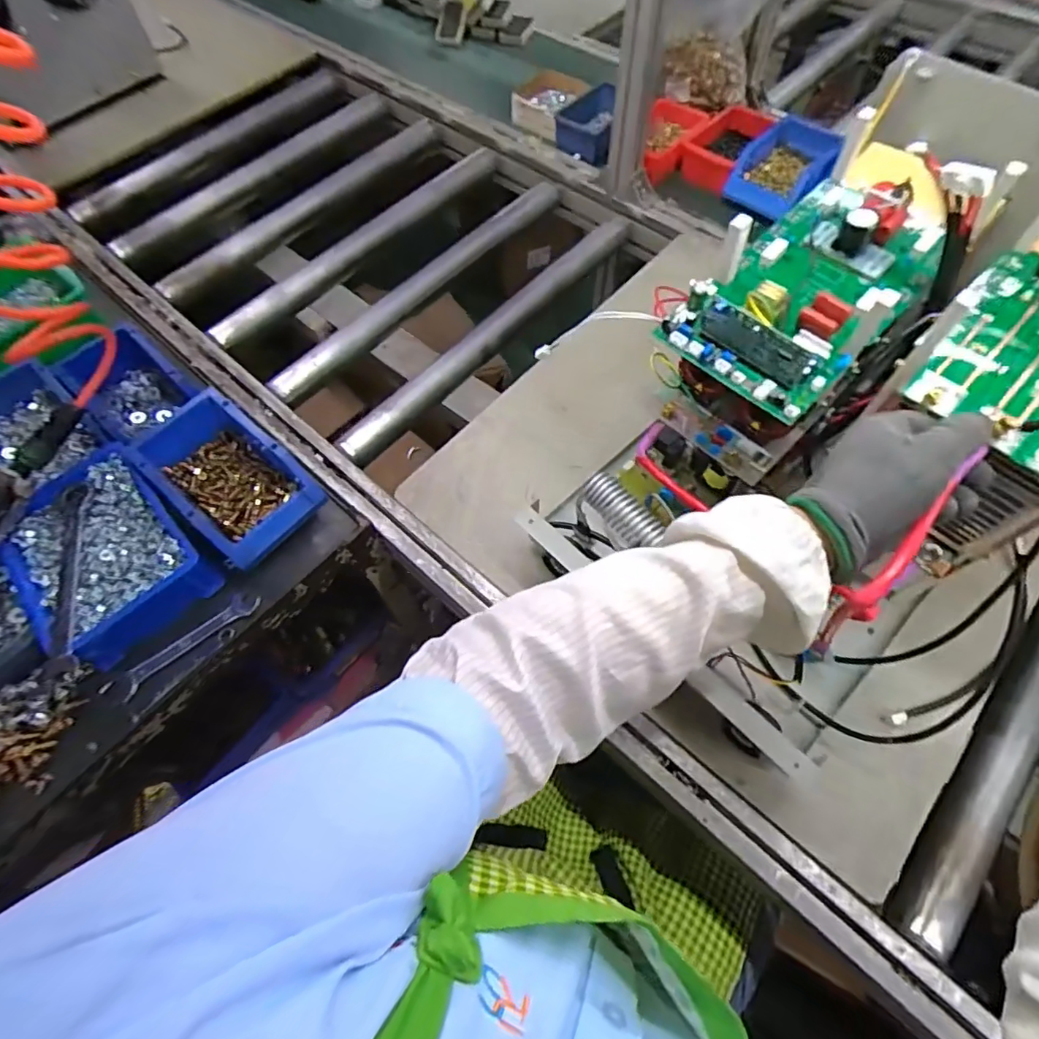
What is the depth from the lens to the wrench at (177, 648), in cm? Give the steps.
Edge pixels: (110, 698), (258, 595)
True size across the line of sight ~ 18.3 cm
Apparent size = sqrt((258 - 110)**2 + (698 - 595)**2) = 180 px
Focal length ~ 550 px
Distance = focal length * true size / apparent size = 550 * 18.3 / 180 = 55.9 cm
